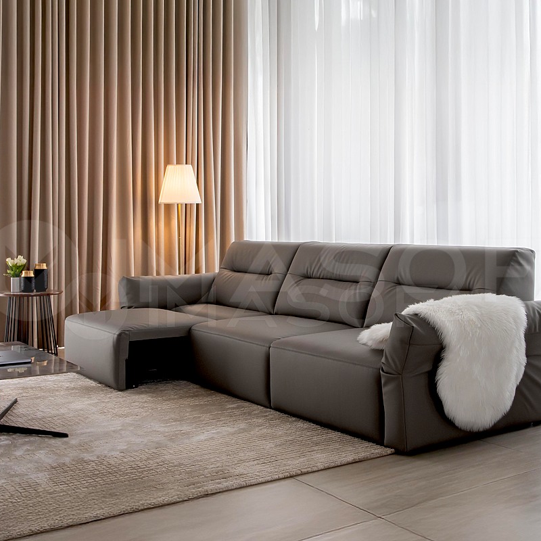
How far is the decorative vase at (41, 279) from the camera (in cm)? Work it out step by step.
Opposite edges: (40, 262), (41, 292)
True span ≈ 24.1 cm
Span in the image = √((41 - 40)² + (292 - 262)²) = 30 px
Focal length ≈ 770 px
Depth = focal length × true span / span in the image = 770 × 24.1 / 30 = 618.6 cm
